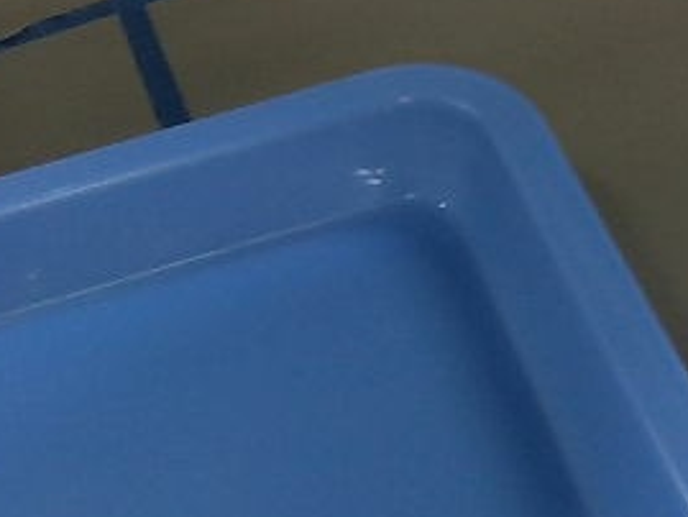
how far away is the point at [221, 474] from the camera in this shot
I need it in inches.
The depth is 11.2 in.
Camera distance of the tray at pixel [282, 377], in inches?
11.8 in or so.
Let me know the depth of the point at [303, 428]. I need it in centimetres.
Estimated at 29.0 cm.
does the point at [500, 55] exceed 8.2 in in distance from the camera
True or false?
True.
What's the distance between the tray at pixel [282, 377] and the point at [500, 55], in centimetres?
I'd say 13.2 cm.
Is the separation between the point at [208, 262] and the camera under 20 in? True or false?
True.
